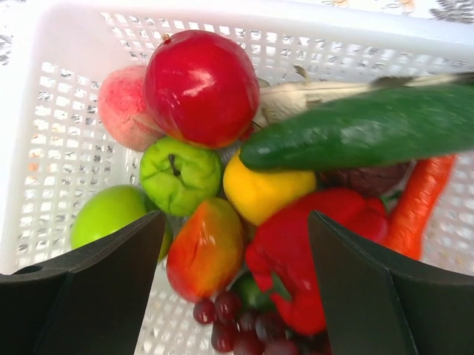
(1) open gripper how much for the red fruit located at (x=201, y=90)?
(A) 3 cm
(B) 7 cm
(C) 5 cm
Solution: B
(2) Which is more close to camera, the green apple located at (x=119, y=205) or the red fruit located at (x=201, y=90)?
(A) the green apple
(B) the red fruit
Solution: B
